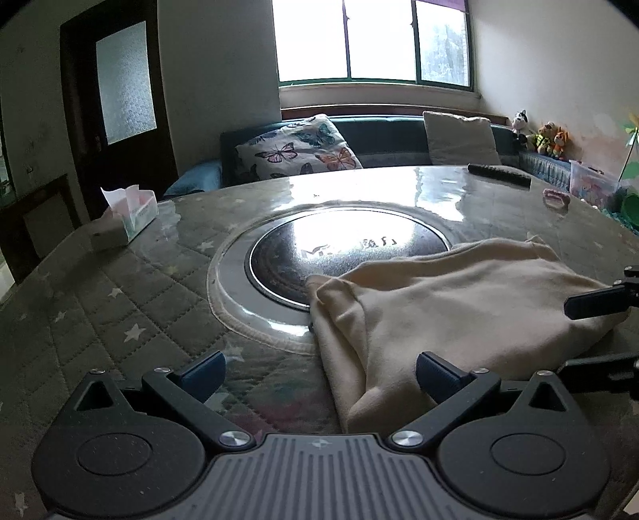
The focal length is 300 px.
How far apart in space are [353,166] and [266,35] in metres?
1.11

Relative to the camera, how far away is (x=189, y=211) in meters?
0.49

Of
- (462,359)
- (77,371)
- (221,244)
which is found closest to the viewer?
(462,359)

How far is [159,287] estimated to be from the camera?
0.29 m

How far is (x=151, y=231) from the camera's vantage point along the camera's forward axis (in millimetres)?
432

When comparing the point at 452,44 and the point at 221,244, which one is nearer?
the point at 221,244

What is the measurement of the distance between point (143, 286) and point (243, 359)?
179 mm

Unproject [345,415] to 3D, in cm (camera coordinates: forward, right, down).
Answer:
(15.2, 1.3, 7.3)

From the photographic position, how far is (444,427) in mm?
63

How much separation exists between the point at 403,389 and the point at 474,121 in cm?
223.5

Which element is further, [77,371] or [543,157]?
[543,157]

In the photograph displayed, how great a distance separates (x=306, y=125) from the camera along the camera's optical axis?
1.58 metres

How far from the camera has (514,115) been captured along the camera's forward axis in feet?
6.41

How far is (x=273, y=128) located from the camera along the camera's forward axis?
1667 millimetres

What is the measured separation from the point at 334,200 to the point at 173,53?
1.91 metres

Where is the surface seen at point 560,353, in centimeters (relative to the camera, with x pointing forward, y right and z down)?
(15.0, 16.3, 4.9)

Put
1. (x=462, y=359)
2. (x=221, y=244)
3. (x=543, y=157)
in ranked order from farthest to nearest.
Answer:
(x=543, y=157) → (x=221, y=244) → (x=462, y=359)

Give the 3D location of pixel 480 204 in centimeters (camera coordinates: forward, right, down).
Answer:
(43.6, 26.5, -13.0)

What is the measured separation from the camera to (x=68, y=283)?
31.8 cm

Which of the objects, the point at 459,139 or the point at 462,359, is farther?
the point at 459,139

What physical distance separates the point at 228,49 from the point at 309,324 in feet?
6.67

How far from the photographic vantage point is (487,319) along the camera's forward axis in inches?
7.38

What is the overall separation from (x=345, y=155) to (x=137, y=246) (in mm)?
1427
